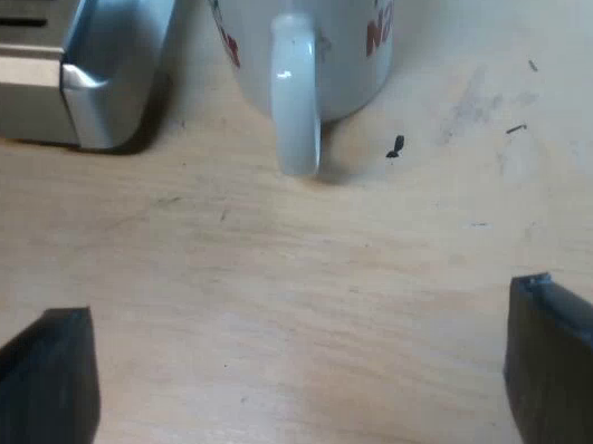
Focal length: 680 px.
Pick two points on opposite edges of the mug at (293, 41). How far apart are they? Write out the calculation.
Actual span: about 7.6 cm
Edge pixels: (222, 41), (392, 41)
Span in pixels = 392 - 222 = 170 px
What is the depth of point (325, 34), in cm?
26.6
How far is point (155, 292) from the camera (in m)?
0.299
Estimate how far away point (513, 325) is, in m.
0.107
